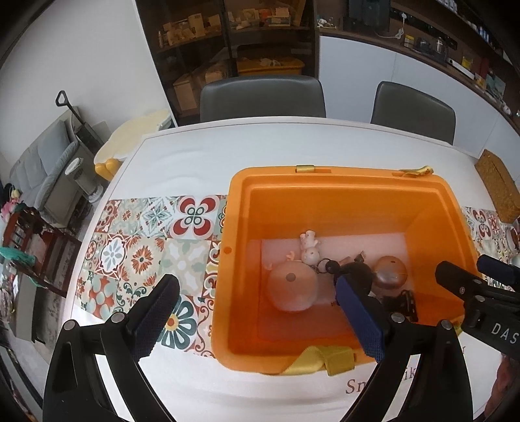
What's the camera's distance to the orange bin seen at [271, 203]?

I'd say 23.4cm.

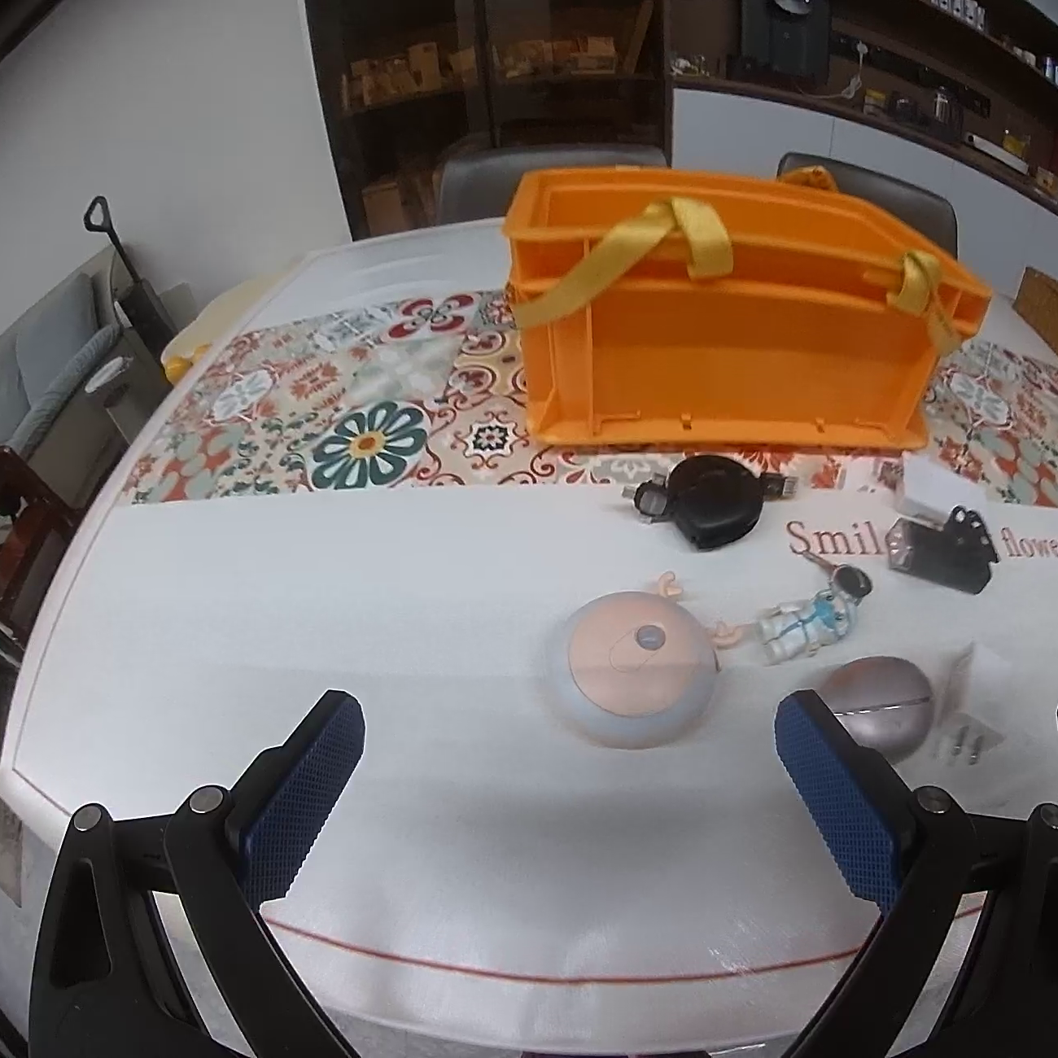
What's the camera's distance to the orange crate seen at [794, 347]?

I'd say 25.4cm.

